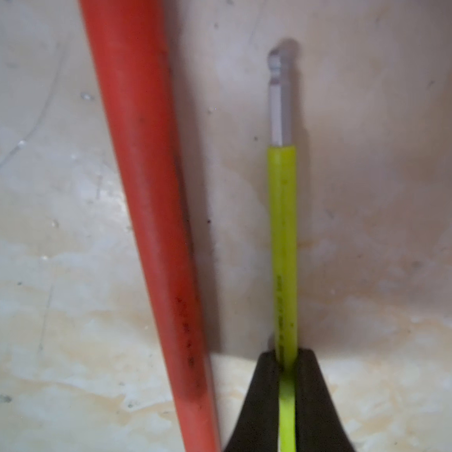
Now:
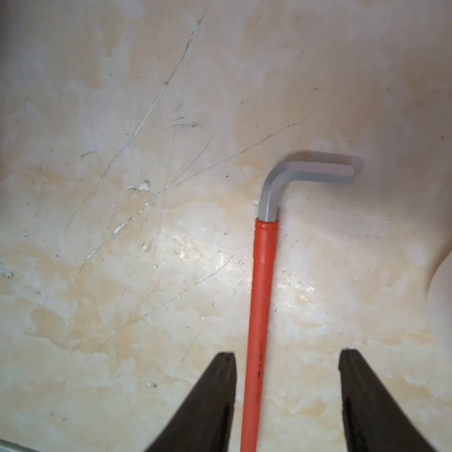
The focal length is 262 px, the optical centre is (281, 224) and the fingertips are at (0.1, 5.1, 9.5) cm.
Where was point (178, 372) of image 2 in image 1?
[42, 372]
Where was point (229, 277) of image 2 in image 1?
[72, 149]
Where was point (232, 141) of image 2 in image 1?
out of view
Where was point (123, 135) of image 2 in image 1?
out of view
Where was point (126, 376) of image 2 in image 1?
out of view
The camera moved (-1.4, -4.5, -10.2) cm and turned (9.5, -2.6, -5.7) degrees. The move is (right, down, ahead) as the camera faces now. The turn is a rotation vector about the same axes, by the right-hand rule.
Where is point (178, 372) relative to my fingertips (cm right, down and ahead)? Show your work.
Match in image 1: (42, 372)
Lens distortion: small
Without the rotation = (42, 372) rotated by (-9.5, 2.6, 5.7) degrees = (23, 400)
Shift in x = 23 - 178 = -155 px
Pixels from centre = 23 - 281 = -258 px
Depth = (focal length * move right - pixels from centre * move ahead) / shift = (262 * (-1.4) - (-258) * (-10.2)) / (-155) = (-366.8 - 2631.6) / (-155) = -2998.4 / (-155) = 19.3 cm
Right of the camera ~ -7.7 cm
Down from the camera ~ 10.1 cm
Offset = (right, down, depth) - fingertips = (-7.7, 10.1, 19.3) - (0.1, 5.1, 9.5) = (-7.8, 5.0, 9.8) cm
Is that point where the fingertips would close? no
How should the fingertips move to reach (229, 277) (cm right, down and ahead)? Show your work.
Match in image 1: (72, 149)
Lens distortion: small
Without the rotation = (72, 149) rotated by (-9.5, 2.6, 5.7) degrees = (104, 178)
Shift in x = 104 - 229 = -125 px
Pixels from centre = 104 - 281 = -177 px
Depth = (focal length * move right - pixels from centre * move ahead) / shift = (262 * (-1.4) - (-177) * (-10.2)) / (-125) = (-366.8 - 1805.4) / (-125) = -2172.2 / (-125) = 17.4 cm
Right of the camera ~ -3.5 cm
Down from the camera ~ 3.3 cm
Offset = (right, down, depth) - fingertips = (-3.5, 3.3, 17.4) - (0.1, 5.1, 9.5) = (-3.6, -1.8, 7.9) cm
Is that point where the fingertips would close? no
